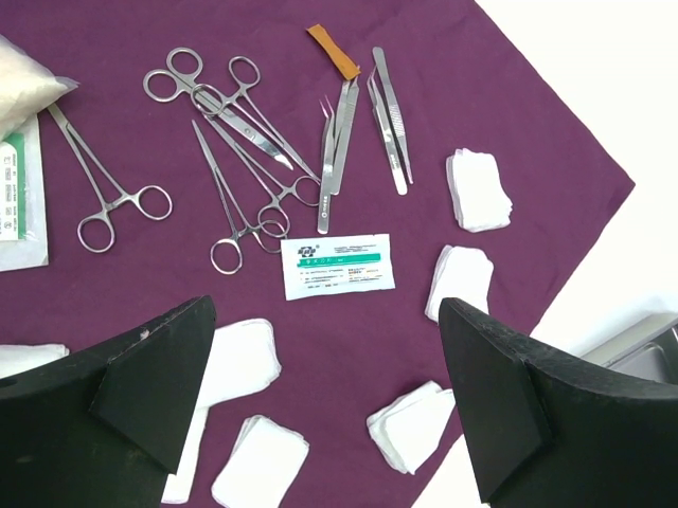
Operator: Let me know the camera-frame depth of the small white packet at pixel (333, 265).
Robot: In camera coordinates, the small white packet at pixel (333, 265) has a depth of 34.4 centimeters.
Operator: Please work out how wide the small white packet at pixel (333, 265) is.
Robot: The estimated width of the small white packet at pixel (333, 265) is 4.6 centimeters.
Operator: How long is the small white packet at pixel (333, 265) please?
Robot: The length of the small white packet at pixel (333, 265) is about 9.2 centimeters.
